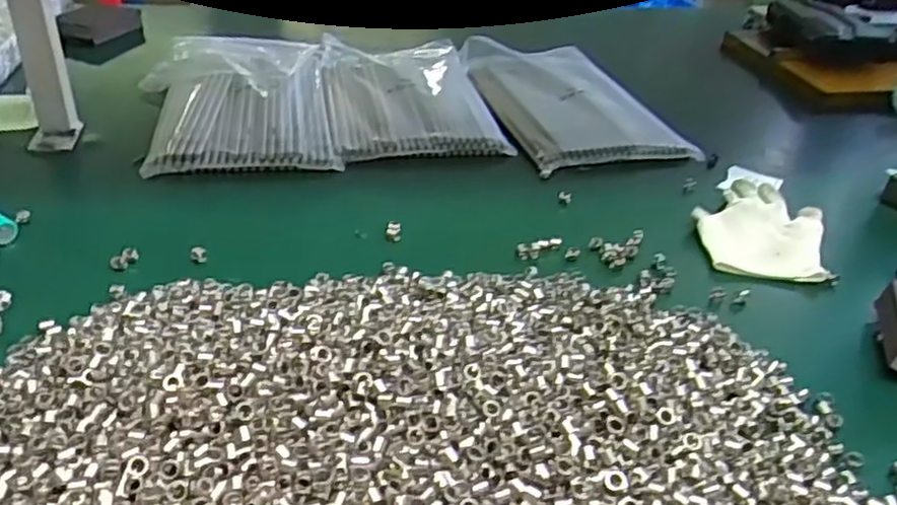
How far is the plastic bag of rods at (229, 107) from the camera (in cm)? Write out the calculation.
Edge pixels: (140, 166), (344, 166)
Actual size: about 23.4 cm
Size in the image = 344 - 140 = 204 px
Focal length: about 730 px
Distance from the camera = focal length * actual size / size in the image = 730 * 23.4 / 204 = 83.7 cm
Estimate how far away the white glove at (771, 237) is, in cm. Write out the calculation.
Edge pixels: (691, 216), (824, 231)
Actual size: about 11.9 cm
Size in the image = sqrt((824 - 691)^2 + (231 - 216)^2) = 134 px
Distance from the camera = focal length * actual size / size in the image = 730 * 11.9 / 134 = 64.8 cm
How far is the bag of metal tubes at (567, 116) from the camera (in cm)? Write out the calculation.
Edge pixels: (460, 50), (704, 159)
Actual size: about 32.4 cm
Size in the image = sqrt((704 - 460)^2 + (159 - 50)^2) = 267 px
Distance from the camera = focal length * actual size / size in the image = 730 * 32.4 / 267 = 88.6 cm
